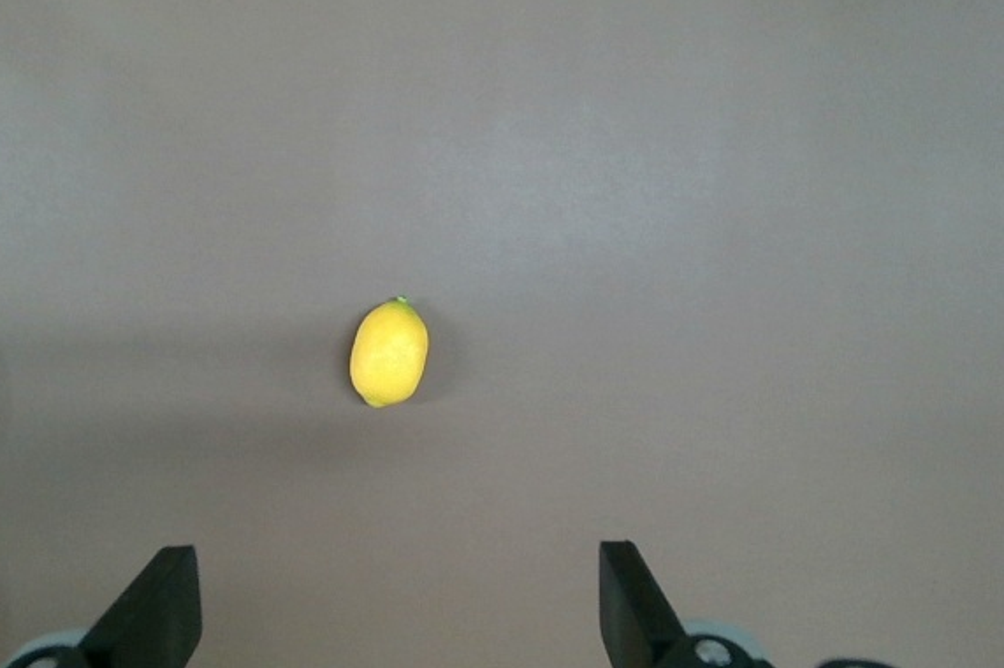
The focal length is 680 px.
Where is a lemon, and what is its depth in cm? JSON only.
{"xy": [392, 341], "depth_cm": 53.4}
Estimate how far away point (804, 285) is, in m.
0.60
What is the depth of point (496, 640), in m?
0.62
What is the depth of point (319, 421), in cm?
60.0
